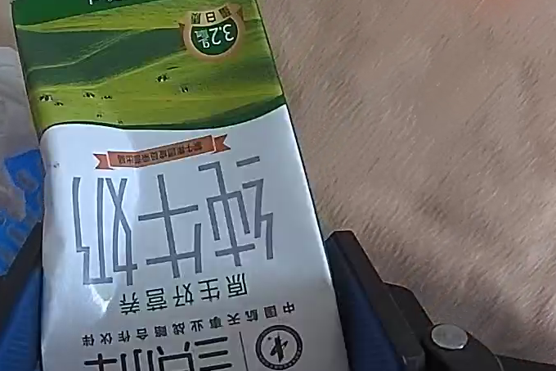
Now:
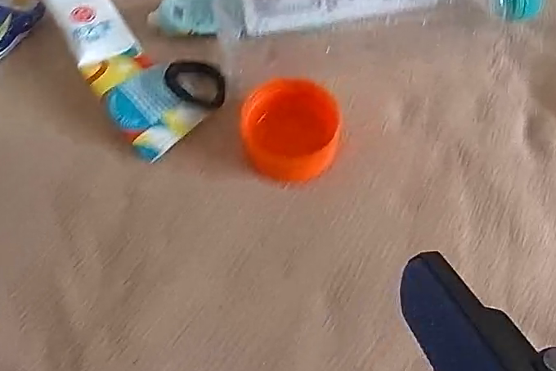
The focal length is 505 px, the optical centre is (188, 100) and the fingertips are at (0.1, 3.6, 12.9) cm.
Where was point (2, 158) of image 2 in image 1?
out of view
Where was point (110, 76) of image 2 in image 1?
out of view
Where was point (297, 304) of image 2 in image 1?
[495, 77]
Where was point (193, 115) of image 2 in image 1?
out of view
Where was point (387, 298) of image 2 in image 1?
out of view
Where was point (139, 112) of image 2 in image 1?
out of view
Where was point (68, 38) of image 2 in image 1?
out of view
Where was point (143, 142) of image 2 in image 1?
out of view
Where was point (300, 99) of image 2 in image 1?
out of view
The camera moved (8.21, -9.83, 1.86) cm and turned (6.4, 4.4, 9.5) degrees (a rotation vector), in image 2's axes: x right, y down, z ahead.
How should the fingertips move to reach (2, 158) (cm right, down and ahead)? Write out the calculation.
In image 1: out of view, so can't triangulate
Depth ≈ 28.1 cm
Right of the camera ≈ -10.9 cm
Down from the camera ≈ 3.4 cm
From the fingertips = (right, down, depth) - fingertips = (-10.9, 3.4, 28.1) - (0.1, 3.6, 12.9) = (-11.0, -0.2, 15.2) cm
Between the fingers? no
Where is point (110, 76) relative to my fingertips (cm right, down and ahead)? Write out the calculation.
In image 1: out of view, so can't triangulate
Depth ≈ 26.9 cm
Right of the camera = (x - centre x) · depth / focal length = (110 - 188) · 26.9 / 505 = -4.2 cm
Down from the camera = (y - centre y) · depth / focal length = (76 - 100) · 26.9 / 505 = -1.3 cm
From the fingertips = (right, down, depth) - fingertips = (-4.2, -1.3, 26.9) - (0.1, 3.6, 12.9) = (-4.3, -4.9, 14.0) cm
Between the fingers? no
